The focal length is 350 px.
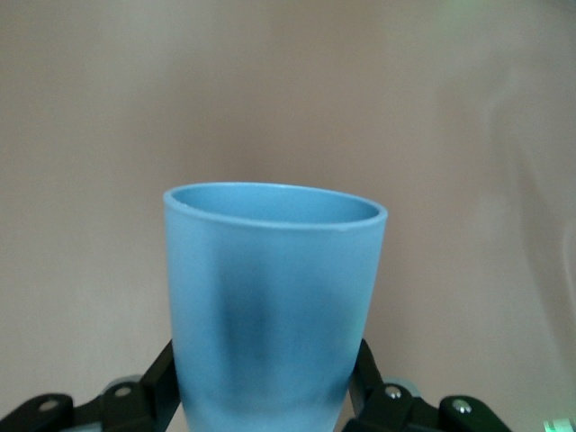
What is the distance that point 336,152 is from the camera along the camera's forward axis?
49.0cm

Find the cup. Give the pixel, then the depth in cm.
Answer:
[271, 307], 10.9 cm

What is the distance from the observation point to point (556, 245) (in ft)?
1.725

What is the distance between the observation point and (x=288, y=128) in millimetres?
479

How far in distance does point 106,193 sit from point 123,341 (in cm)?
16.7

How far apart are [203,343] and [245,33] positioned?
19.04 inches

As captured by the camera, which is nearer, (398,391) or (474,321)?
(398,391)

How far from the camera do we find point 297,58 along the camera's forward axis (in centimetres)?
50.2

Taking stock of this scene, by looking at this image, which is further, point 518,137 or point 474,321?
point 518,137

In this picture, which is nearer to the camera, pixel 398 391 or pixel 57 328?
pixel 398 391

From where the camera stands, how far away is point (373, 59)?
54.3 cm

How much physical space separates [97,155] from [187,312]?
14.37 inches

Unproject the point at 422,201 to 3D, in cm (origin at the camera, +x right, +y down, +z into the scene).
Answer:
(19.1, -2.7, 50.5)

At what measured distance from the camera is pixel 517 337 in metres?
0.479

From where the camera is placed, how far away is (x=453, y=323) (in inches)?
18.26

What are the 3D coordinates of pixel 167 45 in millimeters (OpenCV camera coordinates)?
(-163, -232, 459)

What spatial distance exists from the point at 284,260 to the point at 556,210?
1.993 ft

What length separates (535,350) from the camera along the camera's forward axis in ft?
1.579
